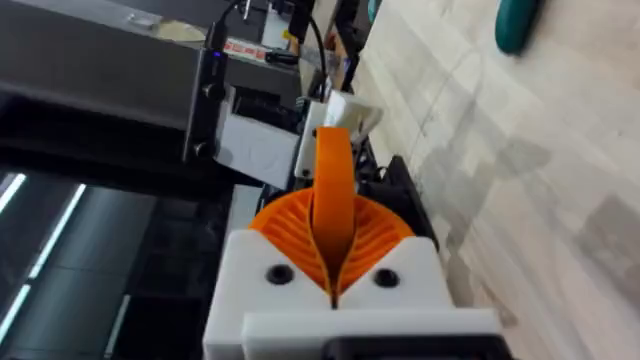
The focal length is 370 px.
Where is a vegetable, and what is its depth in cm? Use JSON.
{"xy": [516, 23], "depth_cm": 34.7}
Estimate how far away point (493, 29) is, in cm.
41.6
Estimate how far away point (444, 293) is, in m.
0.122
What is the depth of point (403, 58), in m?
0.651
